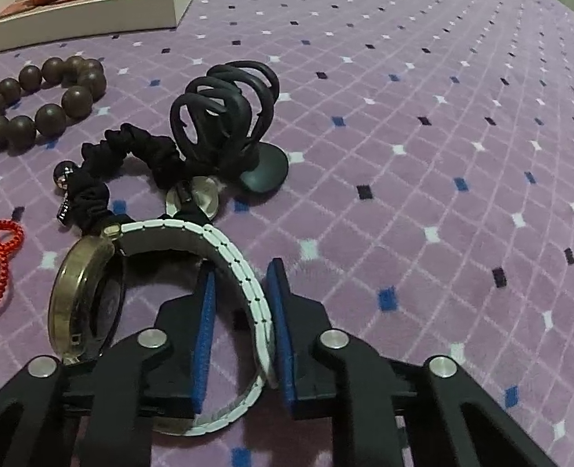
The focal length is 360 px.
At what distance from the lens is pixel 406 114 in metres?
0.193

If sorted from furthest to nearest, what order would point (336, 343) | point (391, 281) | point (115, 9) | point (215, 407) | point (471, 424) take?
point (115, 9) > point (391, 281) > point (215, 407) > point (336, 343) > point (471, 424)

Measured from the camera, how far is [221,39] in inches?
9.45

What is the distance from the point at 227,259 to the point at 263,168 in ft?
0.179

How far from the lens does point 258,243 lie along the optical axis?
13.7cm

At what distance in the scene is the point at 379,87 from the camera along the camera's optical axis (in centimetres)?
21.1

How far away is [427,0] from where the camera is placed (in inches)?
13.78

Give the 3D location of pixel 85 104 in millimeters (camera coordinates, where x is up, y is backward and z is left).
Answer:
(72, -170, 113)

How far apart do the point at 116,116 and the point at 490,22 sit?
1.425 ft

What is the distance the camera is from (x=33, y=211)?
135 millimetres

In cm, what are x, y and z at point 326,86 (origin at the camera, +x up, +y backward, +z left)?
(8.8, -20.5, -2.6)

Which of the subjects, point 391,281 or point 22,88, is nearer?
point 391,281

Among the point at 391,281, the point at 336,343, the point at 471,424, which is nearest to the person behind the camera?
the point at 471,424

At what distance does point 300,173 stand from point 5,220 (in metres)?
0.137

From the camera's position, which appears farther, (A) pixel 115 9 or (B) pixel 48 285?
(A) pixel 115 9

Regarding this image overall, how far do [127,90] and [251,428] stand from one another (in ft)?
0.645

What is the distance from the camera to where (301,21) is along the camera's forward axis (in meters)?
0.274

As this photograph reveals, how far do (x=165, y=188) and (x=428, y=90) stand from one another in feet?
0.586

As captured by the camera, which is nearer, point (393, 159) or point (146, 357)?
point (146, 357)

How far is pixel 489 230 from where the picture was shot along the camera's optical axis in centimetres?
14.6

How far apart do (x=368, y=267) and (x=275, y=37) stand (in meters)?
0.201

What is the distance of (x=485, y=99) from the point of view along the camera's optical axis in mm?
213

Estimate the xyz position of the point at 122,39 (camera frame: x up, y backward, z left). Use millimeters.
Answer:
(163, -247, 137)
